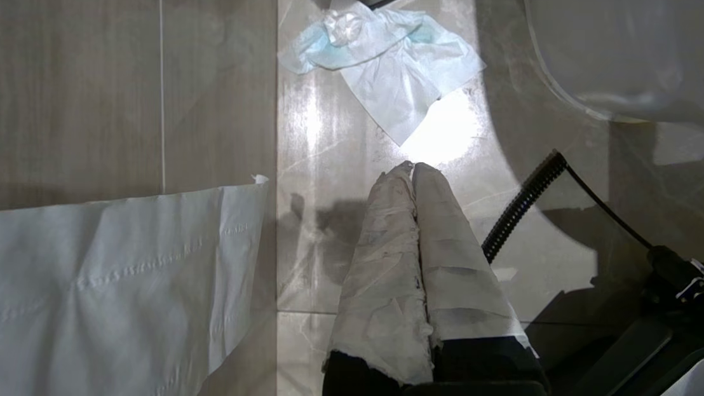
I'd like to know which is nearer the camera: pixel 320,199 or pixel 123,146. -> Pixel 123,146.
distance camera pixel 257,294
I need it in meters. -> Approximately 0.547 metres.
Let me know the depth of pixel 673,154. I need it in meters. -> Approximately 0.564 metres.
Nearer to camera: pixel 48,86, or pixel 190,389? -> Pixel 190,389.
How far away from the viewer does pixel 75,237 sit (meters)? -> Approximately 0.117 metres.
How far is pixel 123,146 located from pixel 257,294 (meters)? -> Approximately 0.303 metres.
